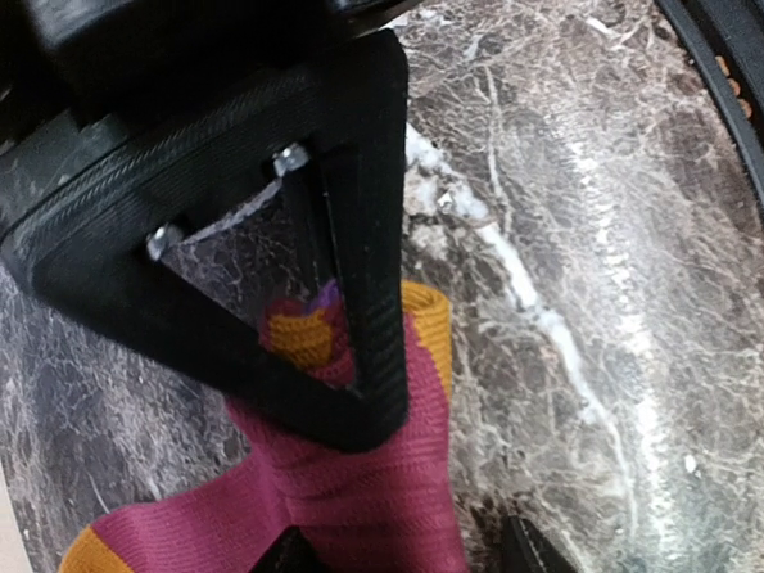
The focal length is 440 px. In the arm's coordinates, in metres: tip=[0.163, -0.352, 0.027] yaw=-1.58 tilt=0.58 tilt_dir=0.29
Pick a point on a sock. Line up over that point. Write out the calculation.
Sock: pixel (375, 513)
Where the gripper would land: (411, 543)
Offset right in the image ≈ -0.006 m
Offset up in the image ≈ 0.010 m
Image right, in the arm's axes = (cos(yaw), sin(yaw)) = (cos(-1.58), sin(-1.58)) = (-0.009, -1.000)
Image up, in the arm's axes = (-sin(yaw), cos(yaw)) = (1.000, -0.009)
Move = offset right × image right + offset up × image up = -0.006 × (-0.009, -1.000) + 0.010 × (1.000, -0.009) = (0.010, 0.006) m
New position = tip + move = (0.163, -0.352) + (0.010, 0.006) = (0.173, -0.346) m
Length of the move = √(0.010² + 0.006²) = 0.012 m
Lined up to begin with (within 0.02 m)? 0.012 < 0.02, so yes
